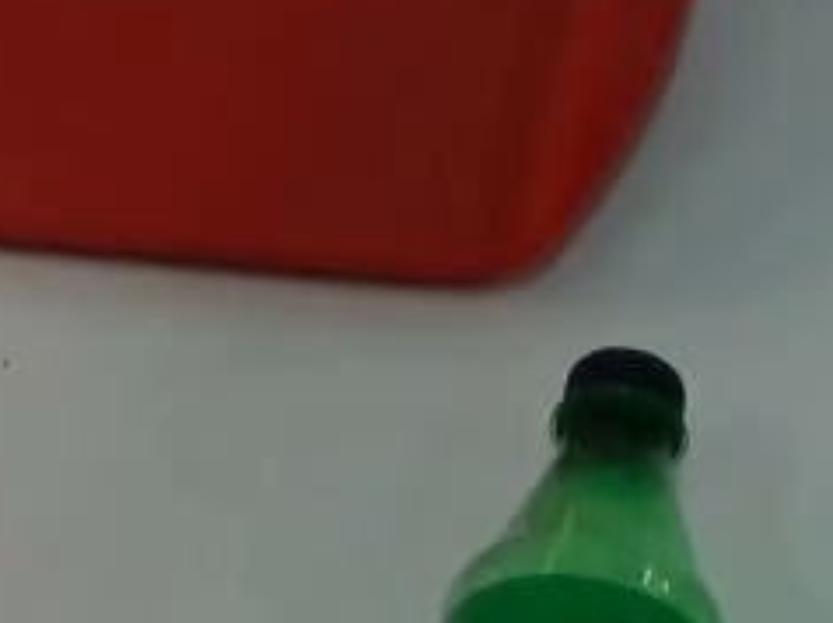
| the dark cap width, estimated (centimeters) | 2.7 |
